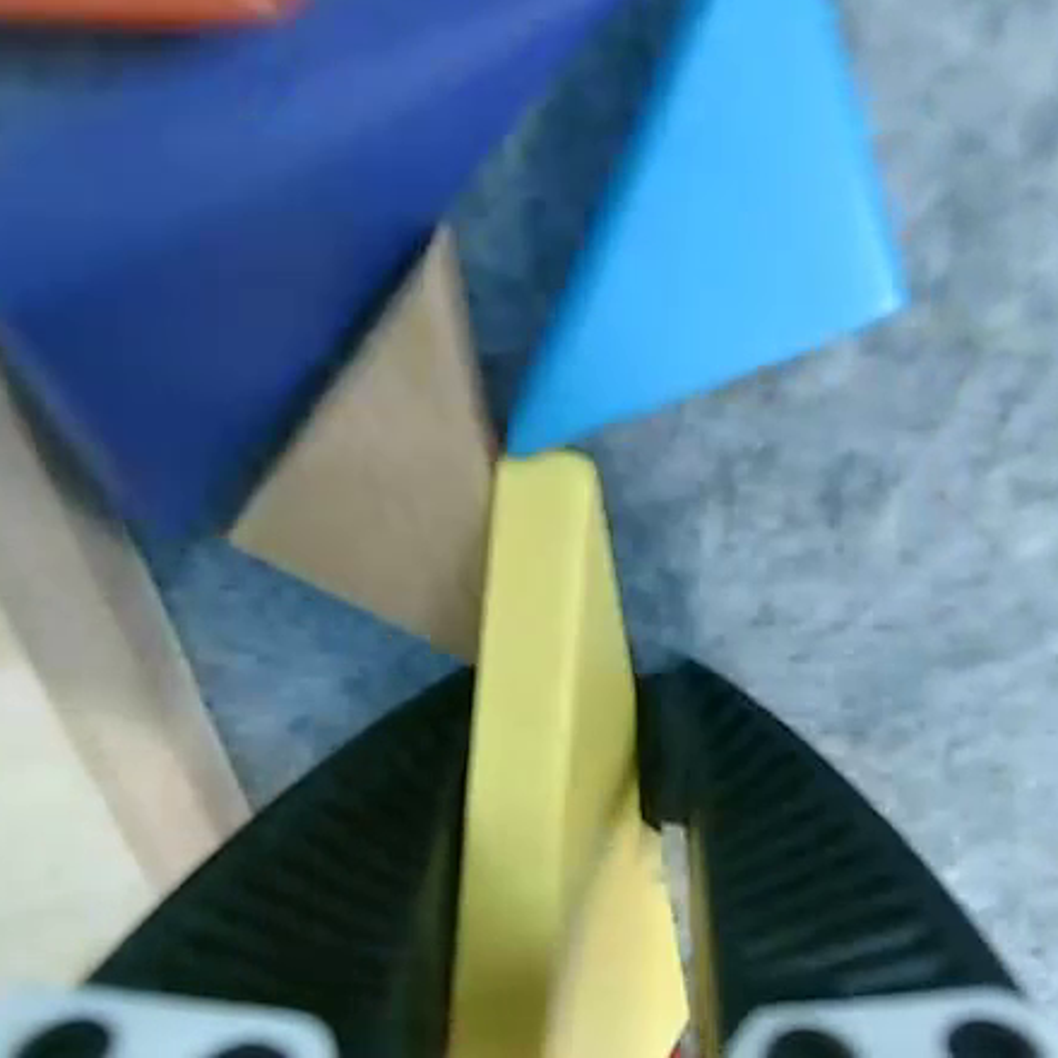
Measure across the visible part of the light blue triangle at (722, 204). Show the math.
Actual size ≈ 2.3 cm
Edge pixels: (626, 163), (902, 282)
Size in the image = √((902 − 626)² + (282 − 163)²) = 301 px
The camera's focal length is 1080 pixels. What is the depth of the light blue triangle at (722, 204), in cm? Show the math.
Depth = focal length × actual size ÷ size in the image = 1080 × 2.3 ÷ 301 = 8.3 cm
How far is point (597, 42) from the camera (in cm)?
8.3
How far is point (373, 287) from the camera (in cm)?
8.7
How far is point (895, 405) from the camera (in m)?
0.099
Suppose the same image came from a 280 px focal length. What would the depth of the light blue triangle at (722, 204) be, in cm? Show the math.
Depth = focal length × actual size ÷ size in the image = 280 × 2.3 ÷ 301 = 2.1 cm
